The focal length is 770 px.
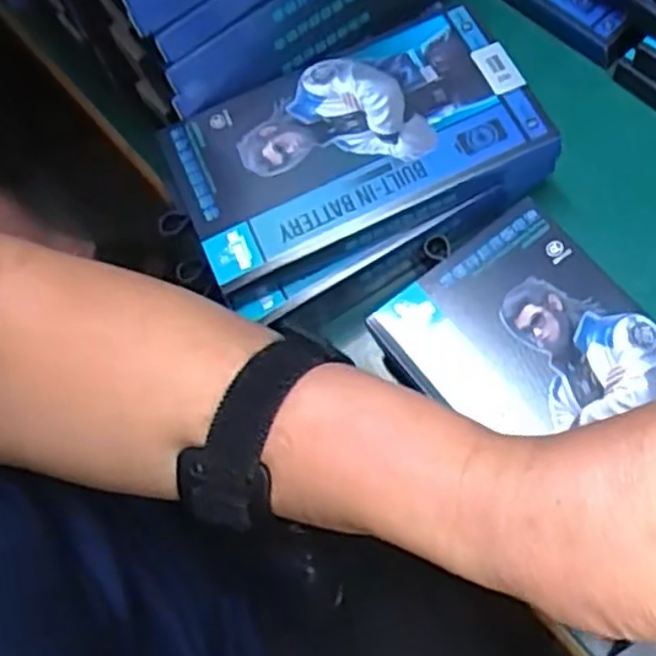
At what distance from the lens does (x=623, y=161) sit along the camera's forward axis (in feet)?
1.274

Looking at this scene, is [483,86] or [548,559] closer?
[548,559]

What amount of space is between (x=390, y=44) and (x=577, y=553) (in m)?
0.256

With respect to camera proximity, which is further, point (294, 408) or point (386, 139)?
point (386, 139)

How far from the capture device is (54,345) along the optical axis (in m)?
0.291

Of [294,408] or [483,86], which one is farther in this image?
[483,86]

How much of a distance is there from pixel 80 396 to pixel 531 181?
0.215 metres

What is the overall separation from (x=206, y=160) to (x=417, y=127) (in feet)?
0.322

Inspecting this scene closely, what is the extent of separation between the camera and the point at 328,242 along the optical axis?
339 millimetres

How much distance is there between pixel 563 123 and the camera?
411 mm

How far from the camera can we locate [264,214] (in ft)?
1.132

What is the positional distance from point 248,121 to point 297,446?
7.05 inches

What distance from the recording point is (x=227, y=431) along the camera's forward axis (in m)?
0.277

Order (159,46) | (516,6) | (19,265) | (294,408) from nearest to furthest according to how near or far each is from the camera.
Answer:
(294,408) < (19,265) < (159,46) < (516,6)

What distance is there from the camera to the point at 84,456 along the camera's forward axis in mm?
300

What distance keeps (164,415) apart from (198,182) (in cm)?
12.6

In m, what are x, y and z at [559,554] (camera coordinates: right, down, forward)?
(0.066, 0.064, 0.213)

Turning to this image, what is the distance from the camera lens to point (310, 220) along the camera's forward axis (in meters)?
0.342

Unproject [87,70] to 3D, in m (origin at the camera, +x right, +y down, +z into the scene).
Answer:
(-0.143, -0.158, 0.489)

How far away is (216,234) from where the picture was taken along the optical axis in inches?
13.60

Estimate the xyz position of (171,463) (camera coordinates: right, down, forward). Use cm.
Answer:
(-5.3, 4.7, 28.7)

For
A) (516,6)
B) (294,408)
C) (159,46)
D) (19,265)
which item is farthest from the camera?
(516,6)

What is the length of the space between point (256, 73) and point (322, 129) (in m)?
0.049
